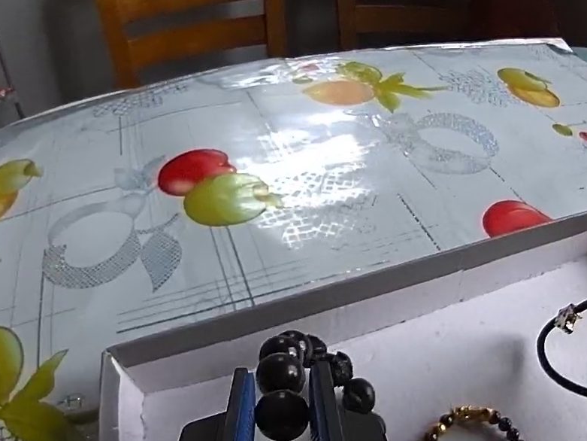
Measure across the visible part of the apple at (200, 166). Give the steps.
Real size ≈ 5.2 cm
Opposite edges: (159, 185), (226, 154)
Size in the image = √((226 - 159)² + (185 - 154)²) = 74 px
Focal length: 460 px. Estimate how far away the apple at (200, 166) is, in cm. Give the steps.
Distance = focal length × real size / size in the image = 460 × 5.2 / 74 = 32.3 cm
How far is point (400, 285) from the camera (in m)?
0.195
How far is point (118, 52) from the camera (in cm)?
88.6
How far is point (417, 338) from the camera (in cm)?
20.5
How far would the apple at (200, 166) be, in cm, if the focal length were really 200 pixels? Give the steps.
Distance = focal length × real size / size in the image = 200 × 5.2 / 74 = 14.1 cm
